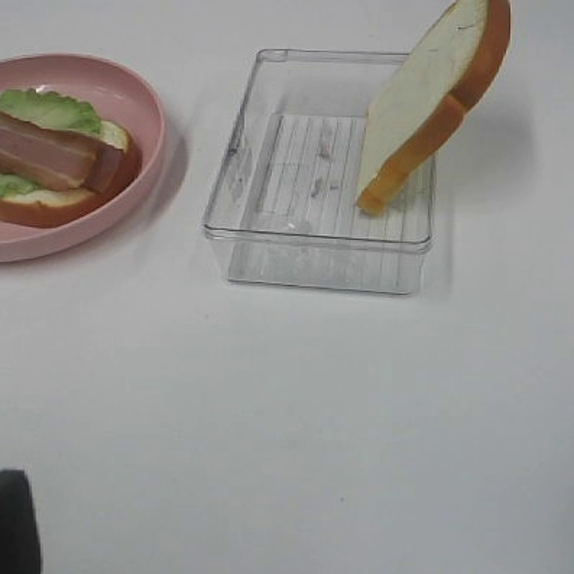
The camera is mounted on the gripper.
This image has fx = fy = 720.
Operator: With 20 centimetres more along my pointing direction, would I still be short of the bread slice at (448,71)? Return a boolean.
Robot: True
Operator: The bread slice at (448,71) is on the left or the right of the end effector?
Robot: Right.
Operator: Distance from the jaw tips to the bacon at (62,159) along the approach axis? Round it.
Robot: 15 inches.
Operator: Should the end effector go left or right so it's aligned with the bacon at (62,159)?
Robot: Left.
